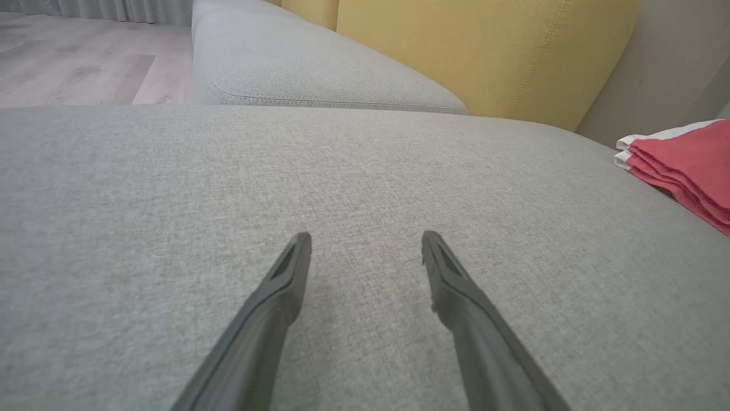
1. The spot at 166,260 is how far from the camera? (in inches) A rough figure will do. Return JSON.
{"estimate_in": 4}
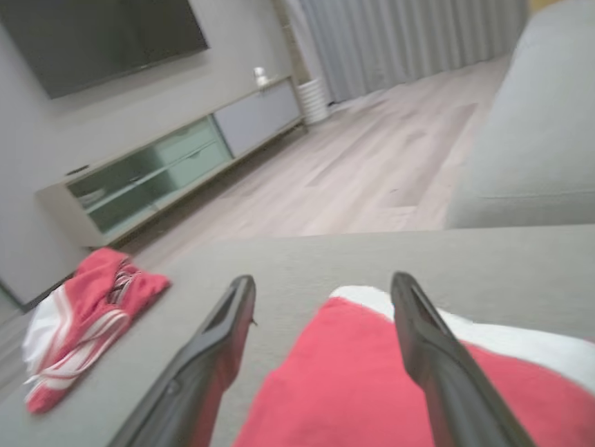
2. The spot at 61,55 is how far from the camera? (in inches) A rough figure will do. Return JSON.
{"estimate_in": 76}
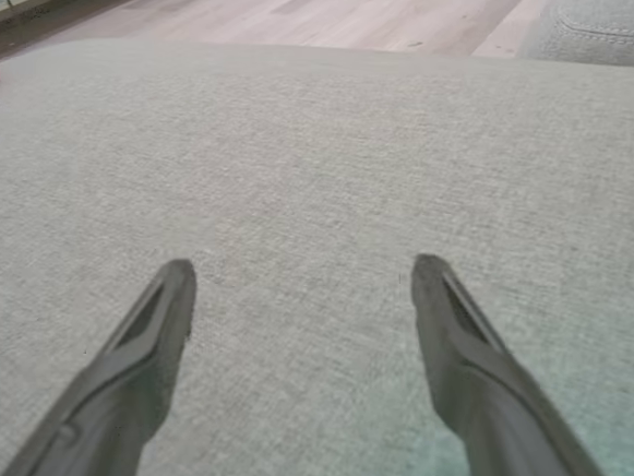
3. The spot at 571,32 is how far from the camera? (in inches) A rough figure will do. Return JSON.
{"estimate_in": 16}
